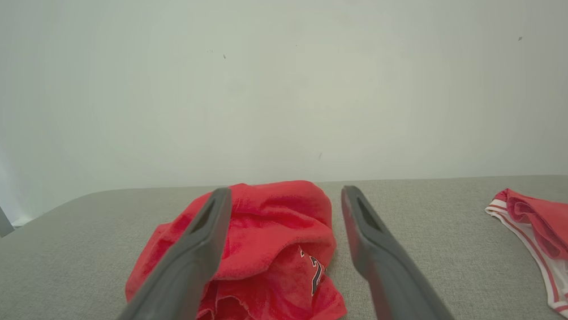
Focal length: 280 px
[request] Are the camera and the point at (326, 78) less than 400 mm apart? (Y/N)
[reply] N
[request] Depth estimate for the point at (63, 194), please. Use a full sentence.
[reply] From where the picture was taken, the point at (63, 194) is about 959 mm away.
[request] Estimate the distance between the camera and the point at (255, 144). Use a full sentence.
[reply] The distance from the camera to the point at (255, 144) comes out to 685 mm.
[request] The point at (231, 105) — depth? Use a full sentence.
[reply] The point at (231, 105) has a depth from the camera of 672 mm.
